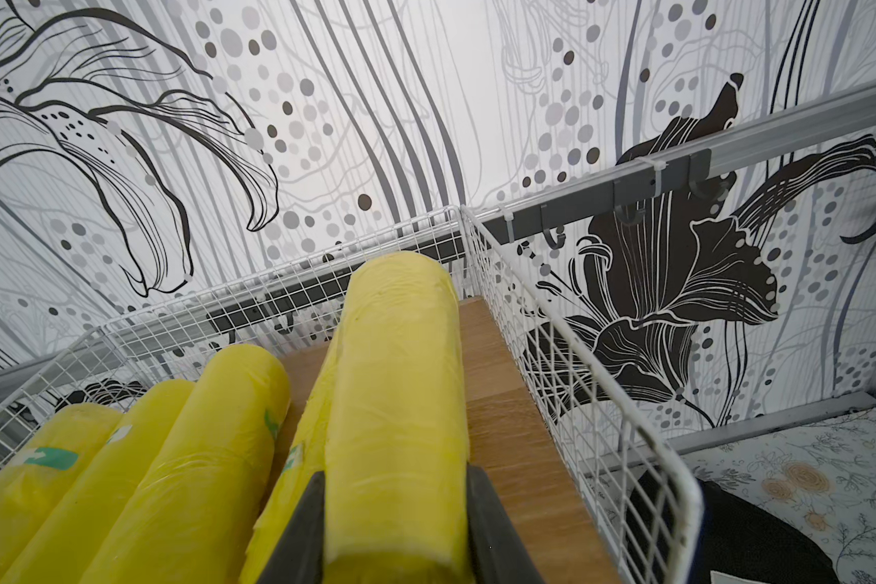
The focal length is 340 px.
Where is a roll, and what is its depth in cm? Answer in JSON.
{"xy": [398, 426], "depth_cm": 8.5}
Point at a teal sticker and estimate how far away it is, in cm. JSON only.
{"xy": [55, 458], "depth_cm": 18.4}
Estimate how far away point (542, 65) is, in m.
0.304
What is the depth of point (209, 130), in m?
0.316
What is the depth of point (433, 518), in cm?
7.2
